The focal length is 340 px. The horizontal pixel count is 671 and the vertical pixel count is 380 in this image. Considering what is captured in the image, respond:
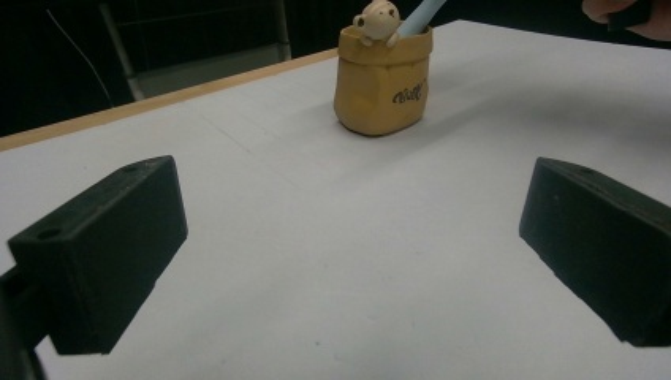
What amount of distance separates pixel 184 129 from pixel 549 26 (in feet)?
2.308

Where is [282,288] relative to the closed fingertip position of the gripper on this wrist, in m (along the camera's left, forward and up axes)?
(0.032, 0.064, -0.054)

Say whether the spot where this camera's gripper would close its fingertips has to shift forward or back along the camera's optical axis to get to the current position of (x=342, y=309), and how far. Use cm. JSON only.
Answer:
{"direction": "forward", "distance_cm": 5.3}

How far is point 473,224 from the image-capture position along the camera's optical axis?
204 mm

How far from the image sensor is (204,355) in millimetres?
145

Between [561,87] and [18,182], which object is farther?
[561,87]

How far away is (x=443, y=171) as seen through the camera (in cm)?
24.8

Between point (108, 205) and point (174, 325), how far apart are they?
11.5 cm

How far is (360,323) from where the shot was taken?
0.155 m

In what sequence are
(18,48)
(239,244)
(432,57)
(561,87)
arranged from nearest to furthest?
(239,244)
(561,87)
(432,57)
(18,48)

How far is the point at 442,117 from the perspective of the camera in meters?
0.319

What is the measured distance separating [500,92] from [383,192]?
21.7 cm

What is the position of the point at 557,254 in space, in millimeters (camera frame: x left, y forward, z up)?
(-49, 76, -14)

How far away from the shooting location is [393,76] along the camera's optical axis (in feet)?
0.869

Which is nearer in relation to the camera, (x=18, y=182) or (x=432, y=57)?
(x=18, y=182)

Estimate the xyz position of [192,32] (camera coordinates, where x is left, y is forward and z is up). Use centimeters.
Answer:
(65.2, 154.5, 71.6)

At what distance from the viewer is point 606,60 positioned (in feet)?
1.390

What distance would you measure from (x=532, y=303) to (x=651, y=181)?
0.152 meters

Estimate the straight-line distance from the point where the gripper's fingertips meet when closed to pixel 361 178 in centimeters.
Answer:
13.9

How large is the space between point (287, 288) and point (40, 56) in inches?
59.32

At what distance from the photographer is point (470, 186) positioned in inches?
9.18

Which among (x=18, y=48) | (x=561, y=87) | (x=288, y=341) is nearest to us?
(x=288, y=341)

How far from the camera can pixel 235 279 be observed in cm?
17.8

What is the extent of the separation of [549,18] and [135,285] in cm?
82.7

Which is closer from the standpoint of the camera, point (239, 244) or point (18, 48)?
point (239, 244)

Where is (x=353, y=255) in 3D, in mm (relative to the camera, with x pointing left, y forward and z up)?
(-9, 188, -35)

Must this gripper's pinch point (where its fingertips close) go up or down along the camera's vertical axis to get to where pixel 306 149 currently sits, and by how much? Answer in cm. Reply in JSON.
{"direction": "up", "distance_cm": 2.9}
